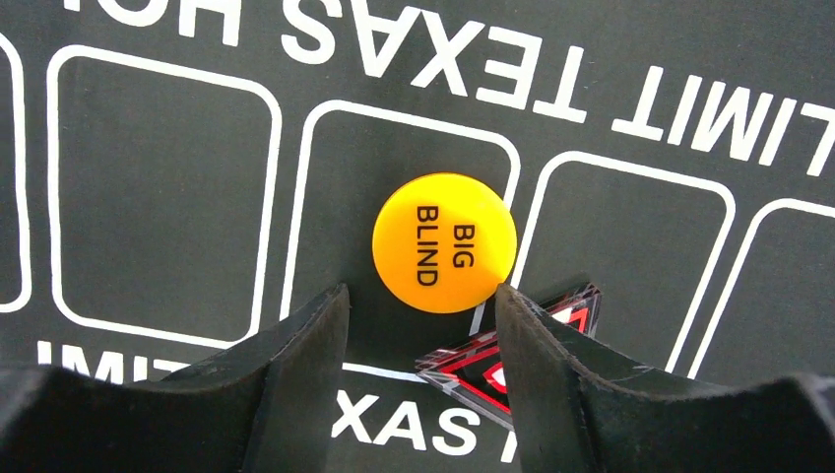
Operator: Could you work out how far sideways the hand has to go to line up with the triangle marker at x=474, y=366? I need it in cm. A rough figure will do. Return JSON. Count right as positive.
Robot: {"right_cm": 2}
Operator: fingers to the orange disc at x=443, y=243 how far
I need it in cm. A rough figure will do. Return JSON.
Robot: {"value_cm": 3}
